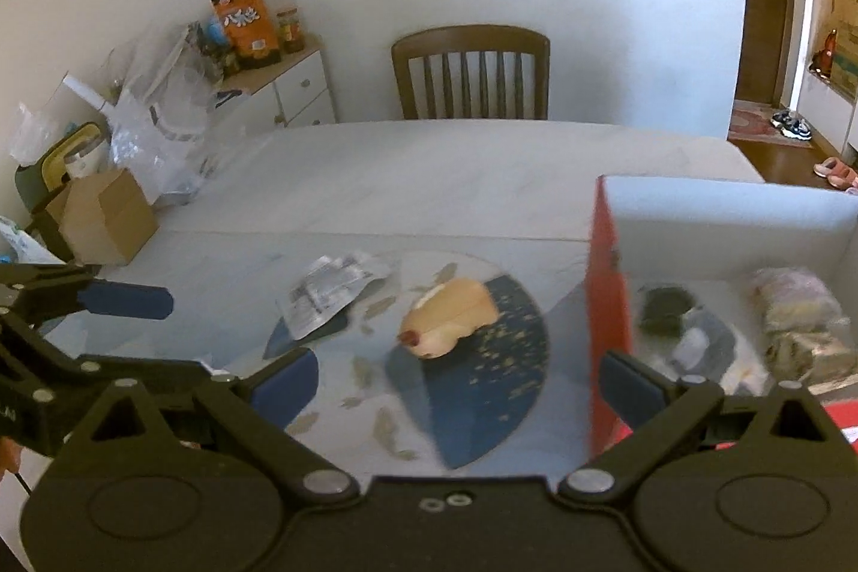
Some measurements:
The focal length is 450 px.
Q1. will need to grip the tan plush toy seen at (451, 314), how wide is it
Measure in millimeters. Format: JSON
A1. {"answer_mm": 43}

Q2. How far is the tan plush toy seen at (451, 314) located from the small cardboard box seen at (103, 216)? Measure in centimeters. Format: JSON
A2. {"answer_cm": 48.4}

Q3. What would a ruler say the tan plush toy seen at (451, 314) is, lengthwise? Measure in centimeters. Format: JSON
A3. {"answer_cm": 7.9}

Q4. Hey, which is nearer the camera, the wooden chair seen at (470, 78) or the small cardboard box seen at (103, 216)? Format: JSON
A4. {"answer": "small cardboard box"}

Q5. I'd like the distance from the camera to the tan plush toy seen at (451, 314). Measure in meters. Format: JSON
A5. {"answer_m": 0.335}

